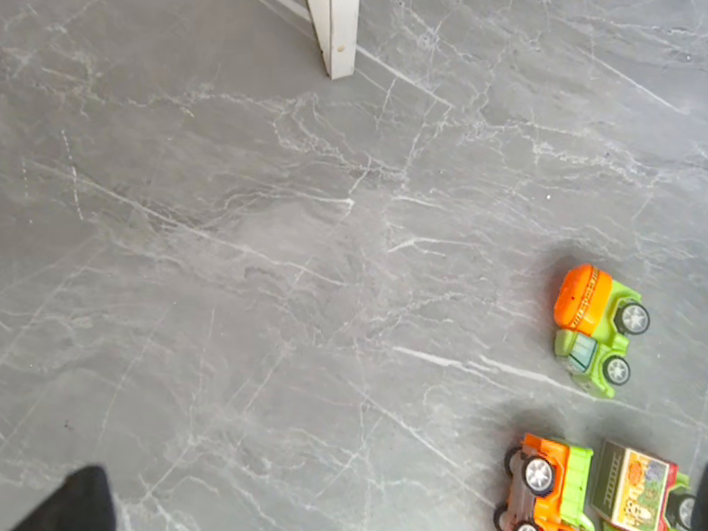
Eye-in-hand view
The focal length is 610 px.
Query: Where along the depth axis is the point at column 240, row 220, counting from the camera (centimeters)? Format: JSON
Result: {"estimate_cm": 29.1}
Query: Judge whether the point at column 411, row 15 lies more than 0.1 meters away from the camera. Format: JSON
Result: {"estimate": true}
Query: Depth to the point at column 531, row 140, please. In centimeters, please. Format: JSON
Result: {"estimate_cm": 30.3}
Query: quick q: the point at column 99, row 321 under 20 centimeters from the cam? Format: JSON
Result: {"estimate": false}
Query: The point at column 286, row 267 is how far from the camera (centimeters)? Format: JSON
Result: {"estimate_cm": 29.1}
